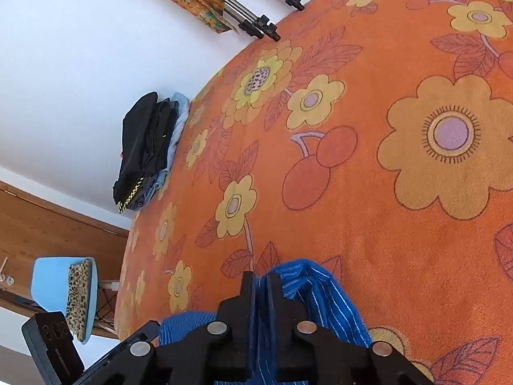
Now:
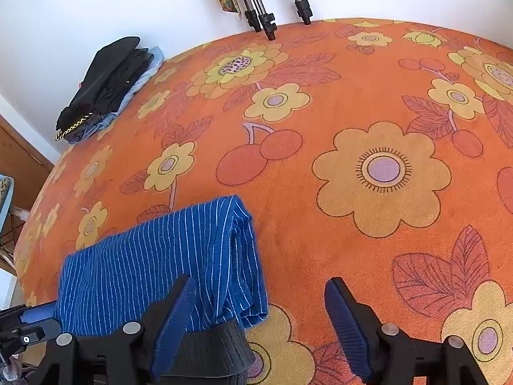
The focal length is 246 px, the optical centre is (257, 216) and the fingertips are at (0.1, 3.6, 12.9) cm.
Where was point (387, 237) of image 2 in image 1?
[481, 214]
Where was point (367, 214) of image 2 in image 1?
[453, 194]
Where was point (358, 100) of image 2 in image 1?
[391, 65]
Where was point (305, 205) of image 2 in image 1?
[385, 206]
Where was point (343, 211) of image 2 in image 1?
[427, 199]
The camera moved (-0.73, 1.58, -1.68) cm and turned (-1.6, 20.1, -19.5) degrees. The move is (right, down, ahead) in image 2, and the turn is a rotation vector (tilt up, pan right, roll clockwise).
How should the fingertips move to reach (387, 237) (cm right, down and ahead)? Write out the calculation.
In image 1: (481, 214)
Lens distortion: too large to triangulate
Depth by eye ~ 13.8 cm
Right of the camera ~ 8.1 cm
Down from the camera ~ 1.3 cm
From the fingertips = (right, down, depth) - fingertips = (8.1, 1.3, 13.8) - (0.1, 3.6, 12.9) = (8.0, -2.3, 0.9) cm
Between the fingers? no
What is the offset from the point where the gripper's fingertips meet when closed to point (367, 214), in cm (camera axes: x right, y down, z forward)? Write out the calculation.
In image 1: (453, 194)
Lens distortion: too large to triangulate
Depth by eye ~ 15.0 cm
Right of the camera ~ 7.2 cm
Down from the camera ~ -0.1 cm
From the fingertips = (right, down, depth) - fingertips = (7.2, -0.1, 15.0) - (0.1, 3.6, 12.9) = (7.1, -3.7, 2.1) cm
Between the fingers? no
